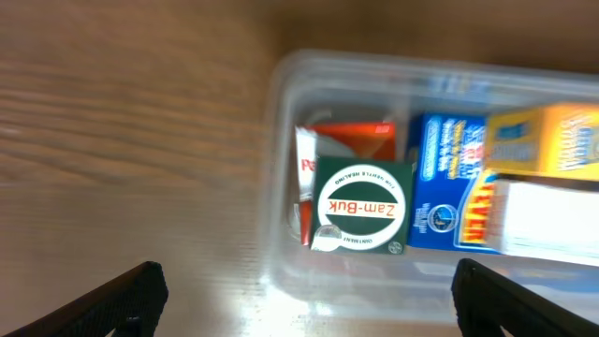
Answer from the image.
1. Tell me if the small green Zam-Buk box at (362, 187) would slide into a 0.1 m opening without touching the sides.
Yes.
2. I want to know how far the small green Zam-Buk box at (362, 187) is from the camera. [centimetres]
20.5 cm.
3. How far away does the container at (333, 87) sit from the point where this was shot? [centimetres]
25.7 cm.
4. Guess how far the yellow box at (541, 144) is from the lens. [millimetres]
183 mm.
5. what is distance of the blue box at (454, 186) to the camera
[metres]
0.235 m.
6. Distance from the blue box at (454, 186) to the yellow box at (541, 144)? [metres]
0.065 m.
